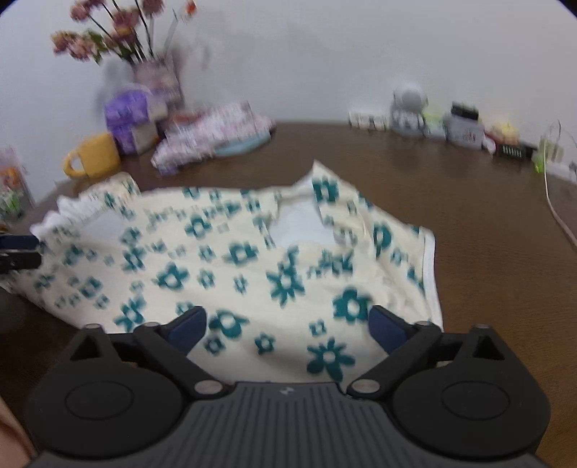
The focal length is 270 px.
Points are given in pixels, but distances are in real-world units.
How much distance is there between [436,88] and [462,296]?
0.617m

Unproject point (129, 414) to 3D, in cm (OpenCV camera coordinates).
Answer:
(-3.4, 3.7, 4.3)

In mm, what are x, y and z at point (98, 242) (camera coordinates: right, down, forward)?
(-215, -3, 253)

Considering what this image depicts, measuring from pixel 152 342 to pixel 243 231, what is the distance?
196mm

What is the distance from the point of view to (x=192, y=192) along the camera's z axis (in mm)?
337

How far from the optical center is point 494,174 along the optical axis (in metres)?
0.411

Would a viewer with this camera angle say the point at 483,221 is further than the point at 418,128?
No

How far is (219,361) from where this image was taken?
0.517ft

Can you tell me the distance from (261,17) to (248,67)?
153 mm

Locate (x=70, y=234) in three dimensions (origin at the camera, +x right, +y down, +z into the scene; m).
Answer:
(-0.273, -0.014, 0.258)

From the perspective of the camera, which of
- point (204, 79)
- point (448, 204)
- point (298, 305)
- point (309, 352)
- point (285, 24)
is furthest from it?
point (204, 79)

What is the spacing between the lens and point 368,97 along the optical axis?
2.002 ft

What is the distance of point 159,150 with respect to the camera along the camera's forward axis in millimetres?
466

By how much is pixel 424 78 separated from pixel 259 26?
1.482 ft

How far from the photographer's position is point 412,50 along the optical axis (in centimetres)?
49.7

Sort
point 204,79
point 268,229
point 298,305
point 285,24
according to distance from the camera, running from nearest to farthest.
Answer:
point 298,305 < point 268,229 < point 285,24 < point 204,79

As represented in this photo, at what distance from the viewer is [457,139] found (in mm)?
546

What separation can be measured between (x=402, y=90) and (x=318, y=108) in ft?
0.762

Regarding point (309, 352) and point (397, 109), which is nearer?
point (309, 352)

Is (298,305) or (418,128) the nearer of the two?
(298,305)

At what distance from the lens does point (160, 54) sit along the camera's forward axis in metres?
0.534

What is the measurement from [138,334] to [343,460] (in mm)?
77

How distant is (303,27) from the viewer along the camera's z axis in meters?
0.524
